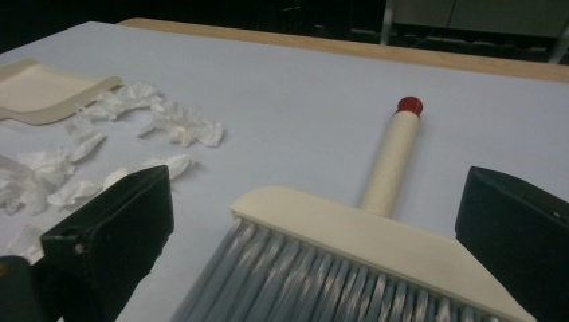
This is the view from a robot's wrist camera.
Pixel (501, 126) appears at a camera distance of 25.5 cm.
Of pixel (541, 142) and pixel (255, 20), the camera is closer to pixel (541, 142).
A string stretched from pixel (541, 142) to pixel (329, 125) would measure 17.3 cm.
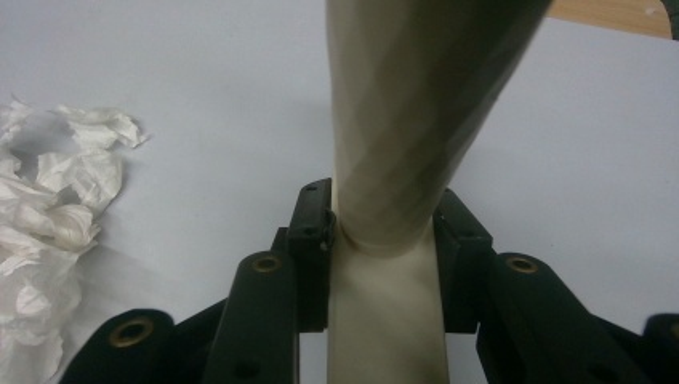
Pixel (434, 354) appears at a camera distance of 7.2 cm.
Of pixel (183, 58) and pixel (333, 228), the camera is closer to pixel (333, 228).
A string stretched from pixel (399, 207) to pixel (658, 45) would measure 30.6 cm.
